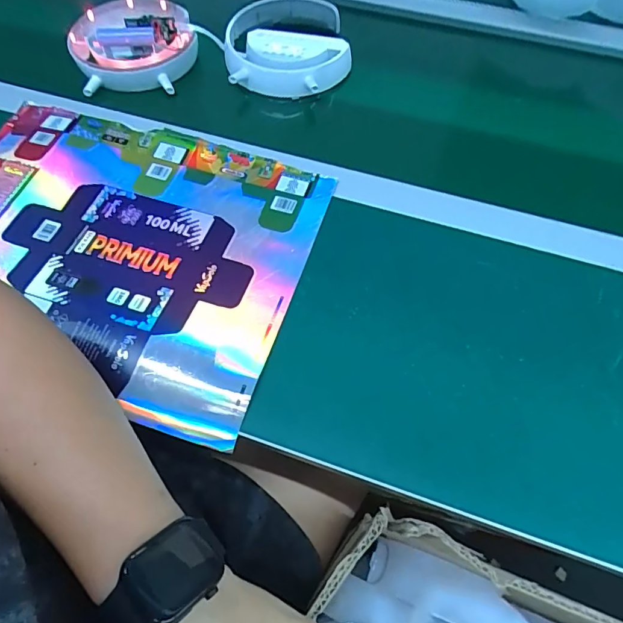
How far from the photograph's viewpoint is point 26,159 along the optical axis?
1.502 feet

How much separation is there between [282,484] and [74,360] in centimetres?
25.2

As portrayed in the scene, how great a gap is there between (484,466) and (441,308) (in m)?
0.129

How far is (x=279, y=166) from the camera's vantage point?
452 mm

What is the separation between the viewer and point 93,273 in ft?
1.283

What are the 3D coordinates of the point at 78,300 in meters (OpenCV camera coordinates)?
(-0.202, -0.009, 0.376)

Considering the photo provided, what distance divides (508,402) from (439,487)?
0.292 ft

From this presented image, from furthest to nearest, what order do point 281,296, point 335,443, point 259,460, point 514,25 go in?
point 514,25 > point 259,460 > point 281,296 > point 335,443

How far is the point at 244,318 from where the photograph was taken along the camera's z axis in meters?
0.368

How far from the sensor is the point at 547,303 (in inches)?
15.06

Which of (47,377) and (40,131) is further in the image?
(40,131)

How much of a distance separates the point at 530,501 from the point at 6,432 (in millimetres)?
342

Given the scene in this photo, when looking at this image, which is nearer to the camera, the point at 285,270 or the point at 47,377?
the point at 47,377

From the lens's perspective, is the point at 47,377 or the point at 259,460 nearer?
the point at 47,377

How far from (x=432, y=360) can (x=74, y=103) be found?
19.54 inches

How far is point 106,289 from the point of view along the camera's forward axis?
38.1cm

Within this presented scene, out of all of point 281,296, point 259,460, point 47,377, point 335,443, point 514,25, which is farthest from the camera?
point 514,25

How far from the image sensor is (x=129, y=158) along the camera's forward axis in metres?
0.468

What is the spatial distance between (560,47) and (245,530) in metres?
0.731

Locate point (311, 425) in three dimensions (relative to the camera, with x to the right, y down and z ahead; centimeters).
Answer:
(0.0, 8.7, 33.2)

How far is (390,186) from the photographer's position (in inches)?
17.39

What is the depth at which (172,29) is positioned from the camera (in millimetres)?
566

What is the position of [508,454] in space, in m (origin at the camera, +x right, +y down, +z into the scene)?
(0.148, 0.107, 0.332)
